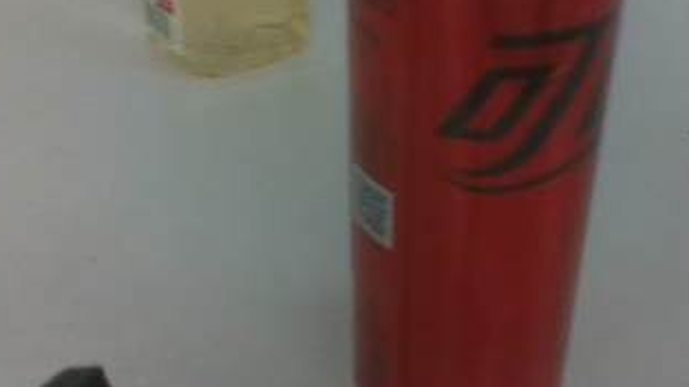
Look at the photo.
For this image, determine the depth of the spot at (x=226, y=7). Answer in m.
It's 0.412 m away.
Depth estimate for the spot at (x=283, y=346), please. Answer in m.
Around 0.294 m.
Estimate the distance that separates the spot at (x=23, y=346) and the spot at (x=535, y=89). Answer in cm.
Just about 18.1 cm.
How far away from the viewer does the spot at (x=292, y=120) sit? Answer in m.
Somewhere near 0.398 m.
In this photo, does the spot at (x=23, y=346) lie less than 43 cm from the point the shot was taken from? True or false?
true
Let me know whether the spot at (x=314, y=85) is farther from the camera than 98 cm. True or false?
false
